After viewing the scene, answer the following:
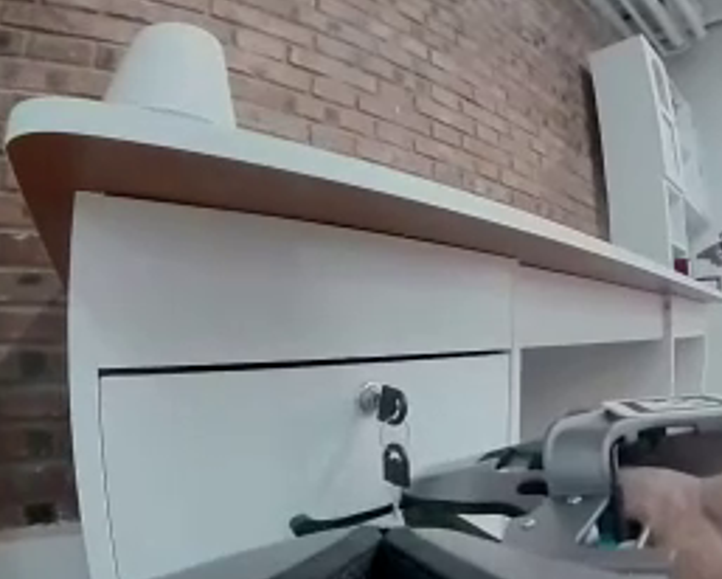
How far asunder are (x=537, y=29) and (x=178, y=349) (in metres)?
1.886

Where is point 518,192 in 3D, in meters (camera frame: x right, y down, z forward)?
(0.503, -0.316, 1.308)

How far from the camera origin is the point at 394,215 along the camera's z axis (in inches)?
8.99

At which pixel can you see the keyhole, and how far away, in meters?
(383, 406), 0.249 meters

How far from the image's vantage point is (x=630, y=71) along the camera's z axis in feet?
4.971

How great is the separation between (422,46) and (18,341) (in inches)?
45.53

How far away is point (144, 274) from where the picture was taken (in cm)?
18.2

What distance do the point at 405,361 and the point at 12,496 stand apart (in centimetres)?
65.8

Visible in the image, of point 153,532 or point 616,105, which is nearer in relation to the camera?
point 153,532

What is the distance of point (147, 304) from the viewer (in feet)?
0.595

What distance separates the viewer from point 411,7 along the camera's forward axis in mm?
1084

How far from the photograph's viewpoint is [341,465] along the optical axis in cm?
24.1

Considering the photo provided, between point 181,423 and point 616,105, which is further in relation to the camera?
point 616,105

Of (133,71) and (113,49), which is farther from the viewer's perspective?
(113,49)

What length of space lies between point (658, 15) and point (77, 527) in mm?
3269

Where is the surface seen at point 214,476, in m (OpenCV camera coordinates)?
(-0.074, 0.094, 0.196)

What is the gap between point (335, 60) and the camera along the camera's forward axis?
0.919 meters

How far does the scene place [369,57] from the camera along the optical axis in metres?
0.977
